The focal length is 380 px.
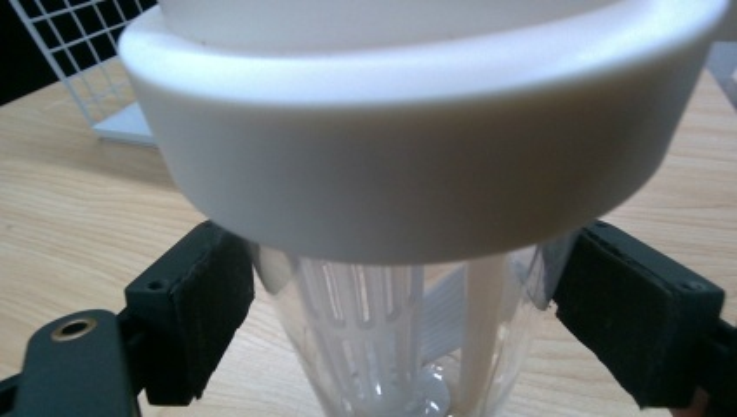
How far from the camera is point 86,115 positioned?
0.397 metres

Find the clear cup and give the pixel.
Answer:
(395, 339)

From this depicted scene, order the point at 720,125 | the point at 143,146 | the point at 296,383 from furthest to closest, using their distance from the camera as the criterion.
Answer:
the point at 143,146 → the point at 720,125 → the point at 296,383

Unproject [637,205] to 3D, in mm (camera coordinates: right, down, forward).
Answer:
(177, -1, 247)

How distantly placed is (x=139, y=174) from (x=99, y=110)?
0.185 metres

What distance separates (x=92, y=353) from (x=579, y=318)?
0.296 ft

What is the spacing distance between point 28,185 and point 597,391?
45.3 centimetres

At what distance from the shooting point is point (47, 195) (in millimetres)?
321

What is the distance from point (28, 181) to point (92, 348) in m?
0.396

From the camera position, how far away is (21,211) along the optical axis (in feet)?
1.011

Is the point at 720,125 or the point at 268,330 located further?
the point at 720,125

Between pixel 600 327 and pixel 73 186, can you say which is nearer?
pixel 600 327

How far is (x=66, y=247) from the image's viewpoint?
26.9 centimetres

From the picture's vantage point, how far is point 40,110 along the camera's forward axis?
18.34 inches

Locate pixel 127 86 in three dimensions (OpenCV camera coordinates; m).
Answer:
(-0.319, -0.162, 0.499)

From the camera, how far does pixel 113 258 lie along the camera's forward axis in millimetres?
256

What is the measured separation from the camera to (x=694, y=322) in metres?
0.063

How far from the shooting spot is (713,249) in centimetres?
21.5
